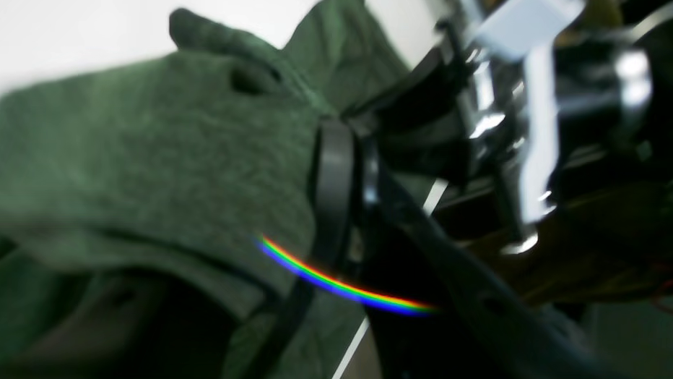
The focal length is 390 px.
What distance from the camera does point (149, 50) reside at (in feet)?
0.703

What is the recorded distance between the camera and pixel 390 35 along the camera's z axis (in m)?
0.374

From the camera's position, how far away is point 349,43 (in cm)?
33.1

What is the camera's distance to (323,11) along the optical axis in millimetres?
320

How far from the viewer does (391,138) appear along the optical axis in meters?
0.206

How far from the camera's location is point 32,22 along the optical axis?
0.179 meters

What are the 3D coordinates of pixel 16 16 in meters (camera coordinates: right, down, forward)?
(-0.153, -0.082, 0.175)

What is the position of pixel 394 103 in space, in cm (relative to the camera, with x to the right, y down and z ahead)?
(3.0, -4.5, 20.7)

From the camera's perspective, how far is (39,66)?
0.577 feet

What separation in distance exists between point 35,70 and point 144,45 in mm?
57

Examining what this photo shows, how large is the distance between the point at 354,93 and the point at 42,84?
21.2 cm

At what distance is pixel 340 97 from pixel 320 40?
0.163ft

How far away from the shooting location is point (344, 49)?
325mm

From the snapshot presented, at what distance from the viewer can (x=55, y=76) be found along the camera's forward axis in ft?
0.592

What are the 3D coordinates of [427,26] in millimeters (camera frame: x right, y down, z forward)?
(98, -177, 424)
